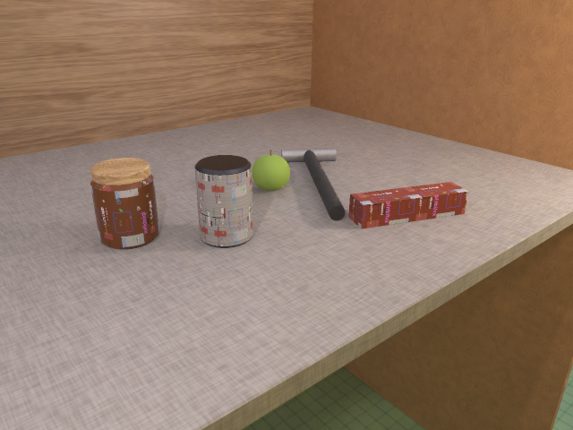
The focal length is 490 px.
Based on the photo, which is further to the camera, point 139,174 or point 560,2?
point 560,2

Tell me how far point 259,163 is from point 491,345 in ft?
2.617

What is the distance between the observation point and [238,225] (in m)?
0.644

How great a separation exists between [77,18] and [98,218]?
58.8cm

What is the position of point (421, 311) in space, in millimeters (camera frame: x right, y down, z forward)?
(154, 110, 558)

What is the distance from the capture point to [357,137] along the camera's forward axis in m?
1.173

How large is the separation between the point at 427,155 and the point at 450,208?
0.321m

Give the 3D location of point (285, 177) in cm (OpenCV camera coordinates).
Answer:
(-0.2, -6.3, 82.5)

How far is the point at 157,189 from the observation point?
2.792 ft

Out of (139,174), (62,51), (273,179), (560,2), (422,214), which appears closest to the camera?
(139,174)

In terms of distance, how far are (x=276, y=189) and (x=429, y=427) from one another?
1.029m

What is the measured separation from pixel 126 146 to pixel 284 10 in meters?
0.588

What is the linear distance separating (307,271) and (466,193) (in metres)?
0.308

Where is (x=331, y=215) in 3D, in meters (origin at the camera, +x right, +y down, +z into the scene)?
(0.068, 0.001, 0.731)

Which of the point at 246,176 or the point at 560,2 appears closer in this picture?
the point at 246,176

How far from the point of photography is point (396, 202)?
71.3 cm

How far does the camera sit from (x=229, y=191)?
61.9 cm

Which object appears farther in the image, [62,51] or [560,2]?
[62,51]

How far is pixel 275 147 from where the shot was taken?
1.092m

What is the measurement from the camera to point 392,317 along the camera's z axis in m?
0.521

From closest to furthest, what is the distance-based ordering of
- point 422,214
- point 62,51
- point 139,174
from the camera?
point 139,174 < point 422,214 < point 62,51

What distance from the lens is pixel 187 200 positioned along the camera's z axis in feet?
2.649

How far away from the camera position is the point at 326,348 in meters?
0.470
